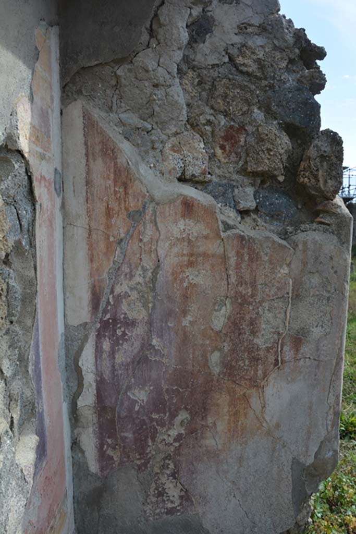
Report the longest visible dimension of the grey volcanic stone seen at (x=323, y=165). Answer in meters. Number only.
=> 0.20
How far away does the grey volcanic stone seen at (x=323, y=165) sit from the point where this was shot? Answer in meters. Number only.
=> 1.70
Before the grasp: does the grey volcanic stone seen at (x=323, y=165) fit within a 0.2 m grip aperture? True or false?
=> True.
